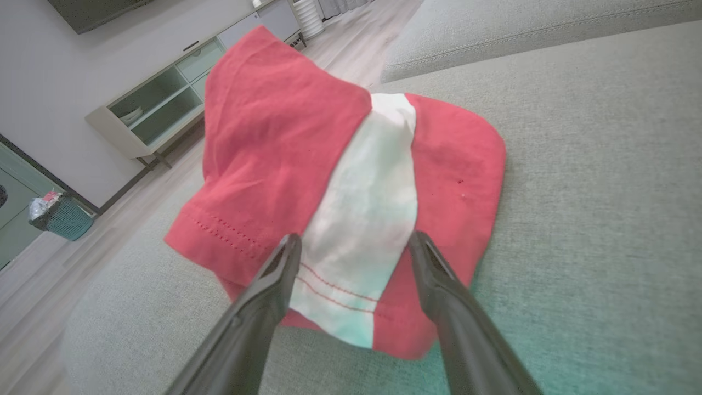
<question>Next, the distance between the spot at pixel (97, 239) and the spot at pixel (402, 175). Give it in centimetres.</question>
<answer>206.6</answer>
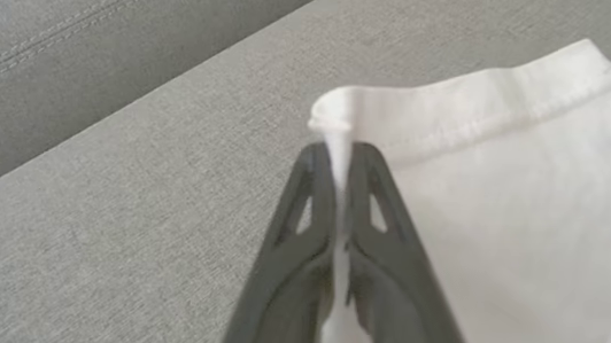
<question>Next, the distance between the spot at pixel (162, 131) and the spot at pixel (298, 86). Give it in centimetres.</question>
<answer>7.0</answer>
